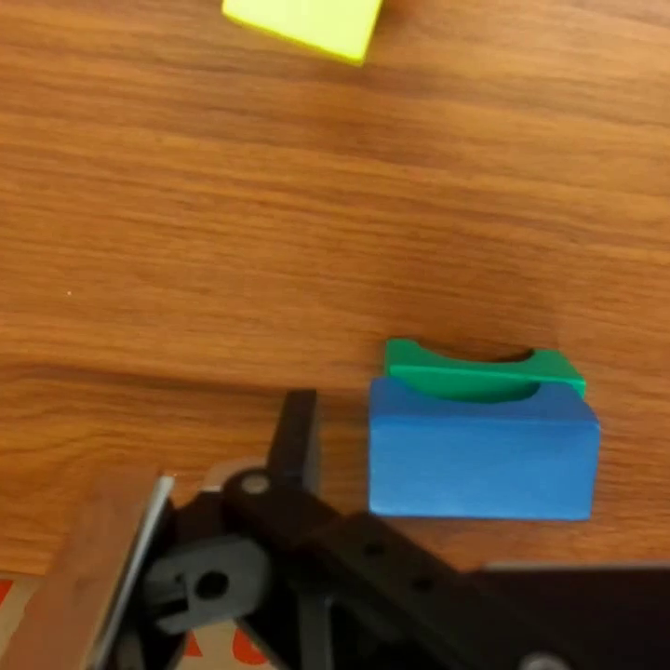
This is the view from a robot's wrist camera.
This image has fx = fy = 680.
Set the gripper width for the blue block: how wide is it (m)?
0.034
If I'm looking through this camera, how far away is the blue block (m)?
0.195
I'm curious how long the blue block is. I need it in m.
0.065
